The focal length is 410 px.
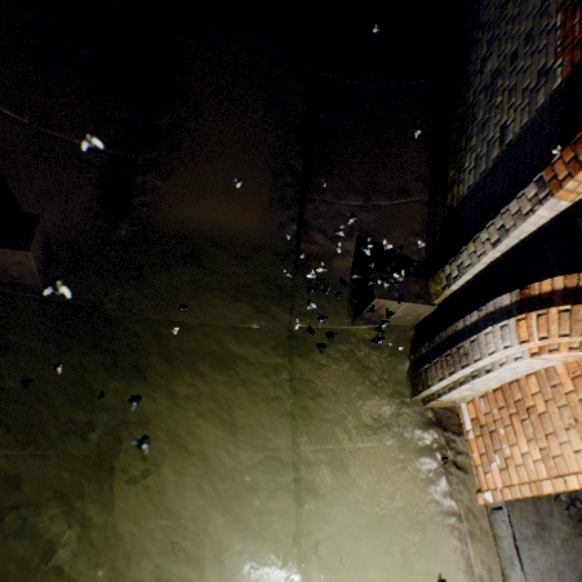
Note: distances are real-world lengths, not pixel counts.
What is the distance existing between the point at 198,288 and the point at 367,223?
1.96 meters

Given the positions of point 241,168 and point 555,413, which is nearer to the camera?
point 555,413

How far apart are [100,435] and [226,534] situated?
4.18ft

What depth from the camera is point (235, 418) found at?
382 cm

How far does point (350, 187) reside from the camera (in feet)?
15.3

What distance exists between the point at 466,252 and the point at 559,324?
4.30 feet

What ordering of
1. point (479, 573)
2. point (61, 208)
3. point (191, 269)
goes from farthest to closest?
1. point (191, 269)
2. point (61, 208)
3. point (479, 573)

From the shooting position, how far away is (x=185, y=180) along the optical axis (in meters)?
4.29

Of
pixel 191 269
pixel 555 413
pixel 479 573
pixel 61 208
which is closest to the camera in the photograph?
pixel 555 413

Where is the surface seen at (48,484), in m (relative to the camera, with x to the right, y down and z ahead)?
(-1.70, 1.38, 3.07)

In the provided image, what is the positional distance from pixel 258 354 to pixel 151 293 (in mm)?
1178

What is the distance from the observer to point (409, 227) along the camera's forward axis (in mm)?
4568

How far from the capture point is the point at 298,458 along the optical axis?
12.1 ft

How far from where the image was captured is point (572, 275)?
2.54 metres

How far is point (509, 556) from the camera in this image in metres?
3.37

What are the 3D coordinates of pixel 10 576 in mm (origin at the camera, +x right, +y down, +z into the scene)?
(-1766, 1820, 2756)

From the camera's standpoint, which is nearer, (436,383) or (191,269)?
(436,383)

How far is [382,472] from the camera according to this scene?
371cm

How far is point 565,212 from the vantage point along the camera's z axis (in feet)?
9.67

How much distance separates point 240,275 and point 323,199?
124 cm

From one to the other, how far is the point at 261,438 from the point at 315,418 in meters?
0.53

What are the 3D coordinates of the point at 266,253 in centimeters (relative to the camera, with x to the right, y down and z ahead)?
(-24, -39, 446)
